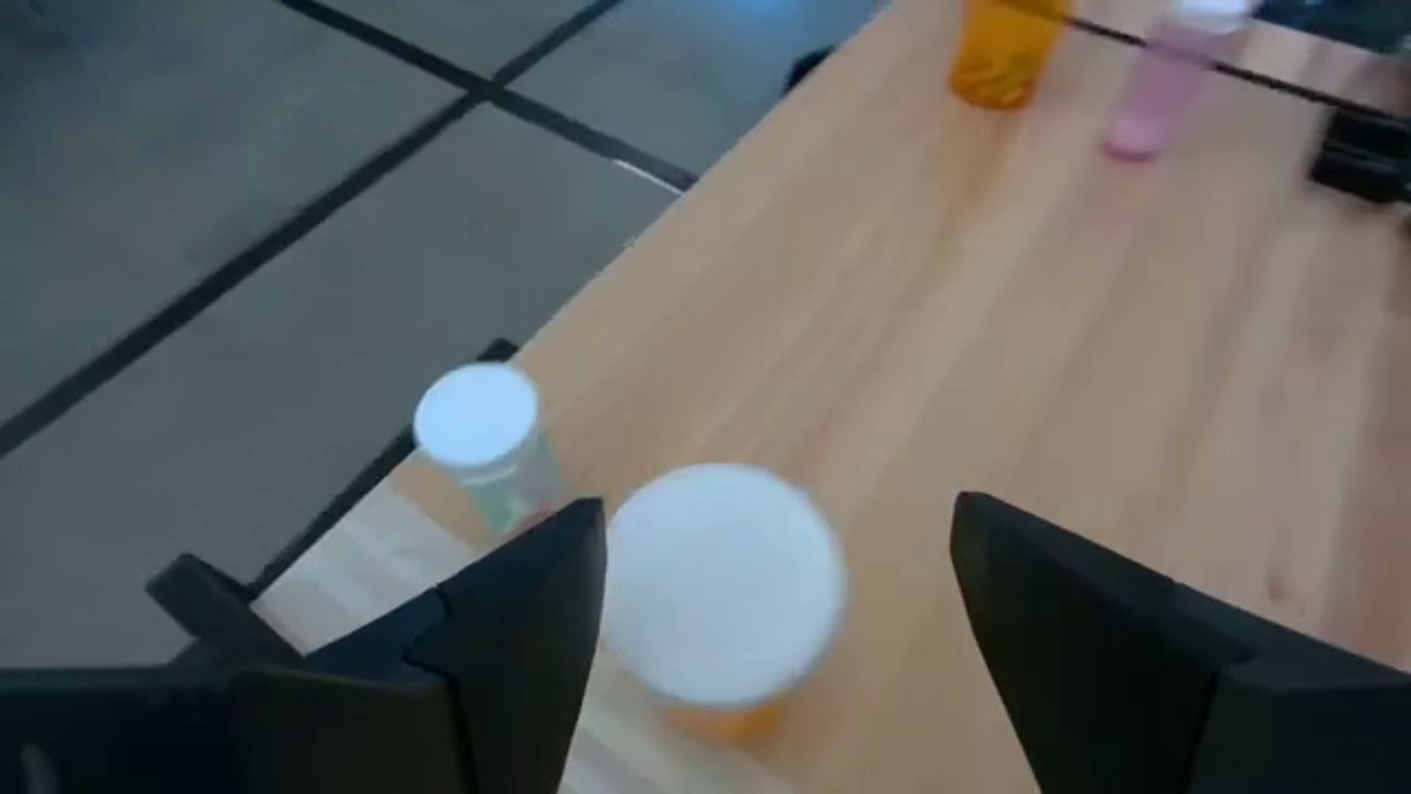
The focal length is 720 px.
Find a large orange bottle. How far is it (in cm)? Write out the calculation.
Pixel: (1010, 62)
Endpoints: (963, 39), (1047, 58)
Size in the image = √((1047 - 963)² + (58 - 39)²) = 86 px
Actual size ≈ 3.5 cm
Depth = focal length × actual size / size in the image = 720 × 3.5 / 86 = 29.3 cm
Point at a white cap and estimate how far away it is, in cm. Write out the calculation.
Pixel: (728, 576)
Endpoints: (725, 464), (725, 706)
Size in the image = 706 - 464 = 242 px
Actual size ≈ 4.4 cm
Depth = focal length × actual size / size in the image = 720 × 4.4 / 242 = 13.1 cm
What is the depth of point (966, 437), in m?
0.218
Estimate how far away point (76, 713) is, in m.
0.036
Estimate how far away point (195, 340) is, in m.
1.432
